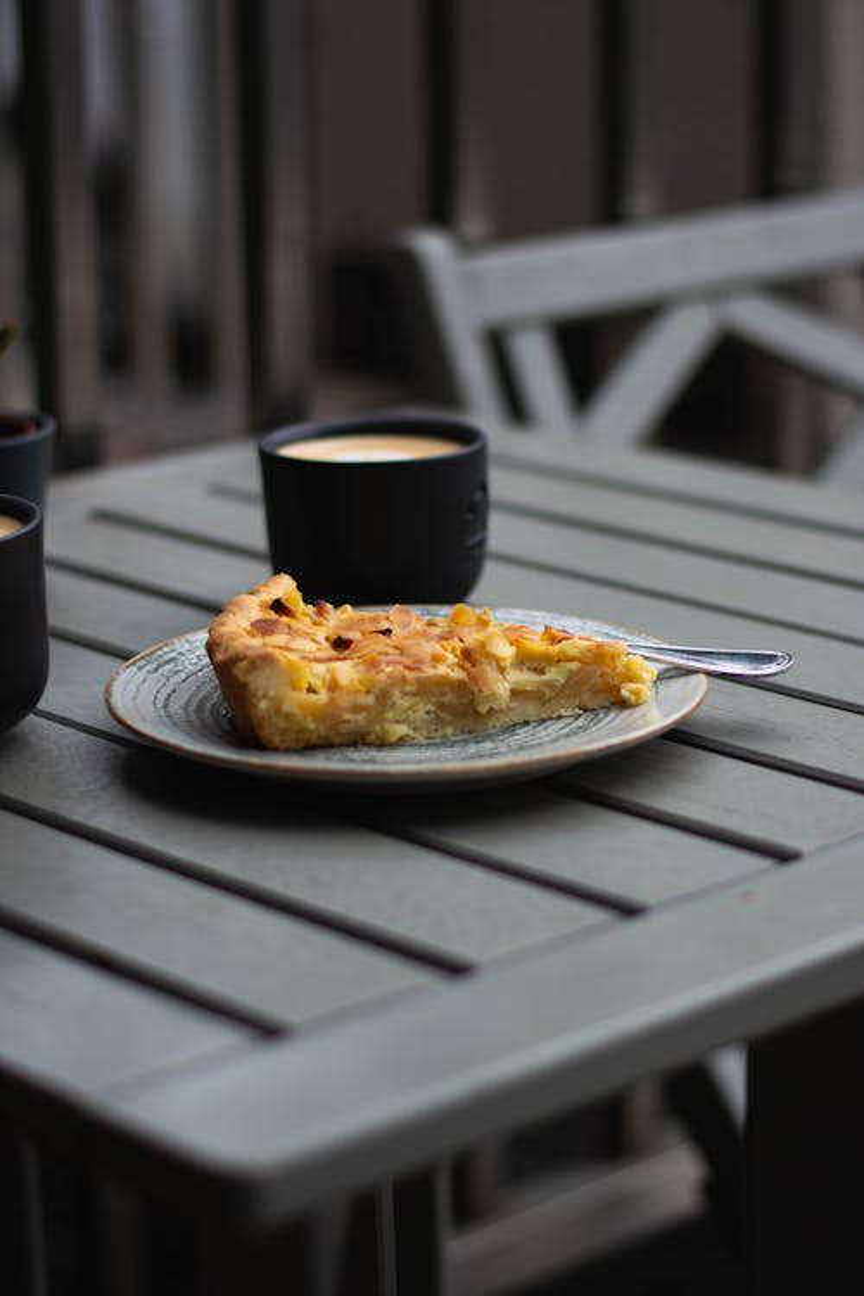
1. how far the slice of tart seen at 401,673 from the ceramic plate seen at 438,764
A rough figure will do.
4 centimeters
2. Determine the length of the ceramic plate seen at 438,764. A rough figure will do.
19 centimeters
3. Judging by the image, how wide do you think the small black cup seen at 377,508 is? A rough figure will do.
9 centimeters
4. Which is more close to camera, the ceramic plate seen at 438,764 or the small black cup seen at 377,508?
the ceramic plate
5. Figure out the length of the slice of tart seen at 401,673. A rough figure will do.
15 centimeters
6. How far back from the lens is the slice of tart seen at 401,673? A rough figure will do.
107 centimeters
